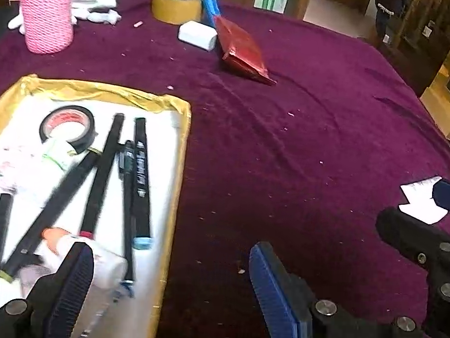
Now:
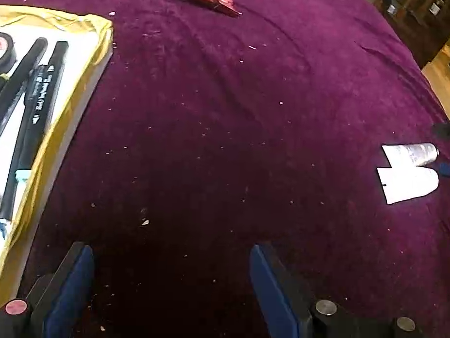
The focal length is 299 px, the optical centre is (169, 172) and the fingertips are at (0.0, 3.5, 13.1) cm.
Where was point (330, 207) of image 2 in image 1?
[367, 242]
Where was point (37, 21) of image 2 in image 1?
[115, 98]
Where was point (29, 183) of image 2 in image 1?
[152, 248]
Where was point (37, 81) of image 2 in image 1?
[128, 156]
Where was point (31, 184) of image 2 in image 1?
[154, 250]
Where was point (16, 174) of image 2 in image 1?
[133, 241]
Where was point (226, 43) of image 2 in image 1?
[270, 111]
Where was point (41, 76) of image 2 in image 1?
[132, 152]
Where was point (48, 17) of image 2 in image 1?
[128, 95]
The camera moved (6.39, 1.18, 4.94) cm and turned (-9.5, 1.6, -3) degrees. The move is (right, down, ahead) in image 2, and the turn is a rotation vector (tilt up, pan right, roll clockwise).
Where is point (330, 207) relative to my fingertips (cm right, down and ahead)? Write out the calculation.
Same point in image 1: (367, 242)
Lens distortion: too large to triangulate
Depth ~ 22.2 cm
Right of the camera ~ 13.4 cm
Down from the camera ~ 2.9 cm
Offset = (right, down, depth) - fingertips = (13.4, 2.9, 22.2) - (0.0, 3.5, 13.1) = (13.4, -0.6, 9.1) cm
Between the fingers? no
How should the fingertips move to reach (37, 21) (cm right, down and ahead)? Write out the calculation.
Same point in image 1: (115, 98)
Lens distortion: too large to triangulate
Depth ~ 23.0 cm
Right of the camera ~ -12.2 cm
Down from the camera ~ -13.8 cm
Offset = (right, down, depth) - fingertips = (-12.2, -13.8, 23.0) - (0.0, 3.5, 13.1) = (-12.2, -17.3, 9.9) cm
Between the fingers? no
